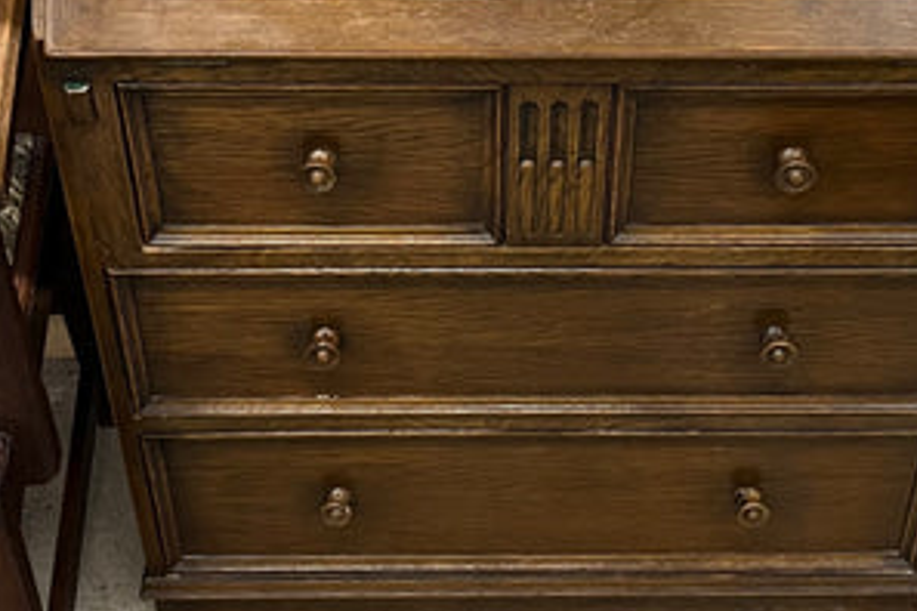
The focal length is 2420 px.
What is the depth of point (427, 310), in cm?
195.1
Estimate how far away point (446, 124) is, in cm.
182.3
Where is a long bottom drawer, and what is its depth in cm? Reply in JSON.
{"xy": [532, 495], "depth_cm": 210.8}
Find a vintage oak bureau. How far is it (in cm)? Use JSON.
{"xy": [557, 47], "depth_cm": 175.4}
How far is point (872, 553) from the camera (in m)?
2.16
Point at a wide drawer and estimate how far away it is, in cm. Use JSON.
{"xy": [544, 337], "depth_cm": 197.2}
